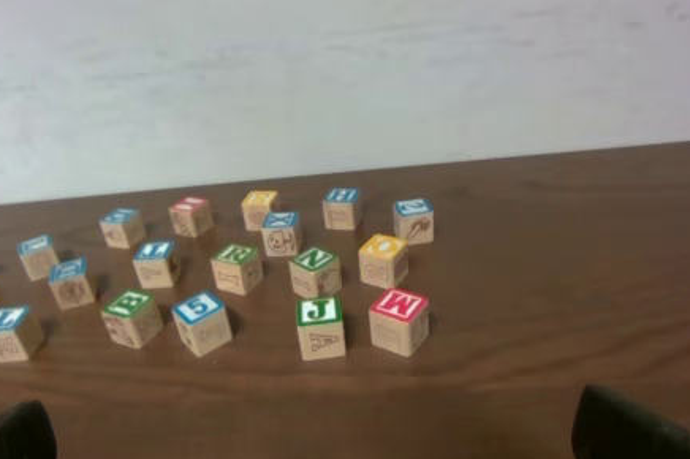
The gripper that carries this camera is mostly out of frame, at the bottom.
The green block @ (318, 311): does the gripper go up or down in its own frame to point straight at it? down
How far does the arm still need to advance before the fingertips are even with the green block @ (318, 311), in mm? 223 mm
